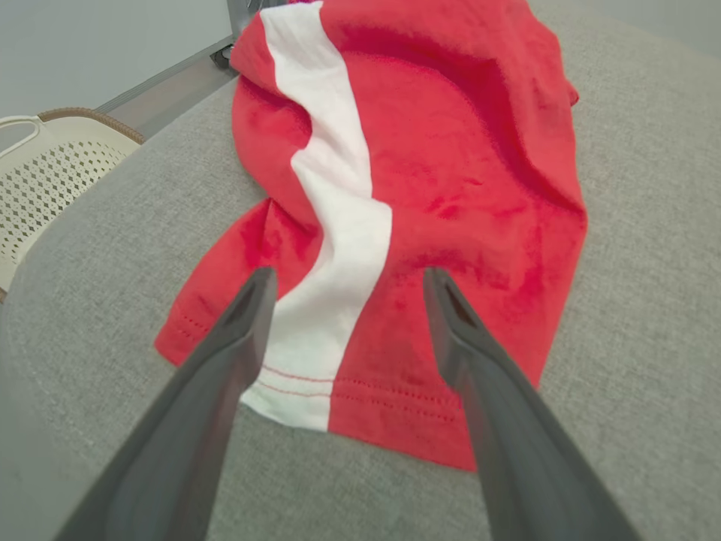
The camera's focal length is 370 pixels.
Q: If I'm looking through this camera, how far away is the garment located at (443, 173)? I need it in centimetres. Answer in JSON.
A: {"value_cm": 16.6}
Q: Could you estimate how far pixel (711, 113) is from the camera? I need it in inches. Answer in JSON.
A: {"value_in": 9.3}
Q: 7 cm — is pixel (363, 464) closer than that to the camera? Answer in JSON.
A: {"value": false}
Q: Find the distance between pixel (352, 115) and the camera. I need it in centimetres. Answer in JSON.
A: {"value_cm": 18.0}
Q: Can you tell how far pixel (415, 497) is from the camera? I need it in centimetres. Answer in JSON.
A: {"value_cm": 11.5}
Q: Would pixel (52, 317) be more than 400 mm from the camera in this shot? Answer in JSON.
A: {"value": false}
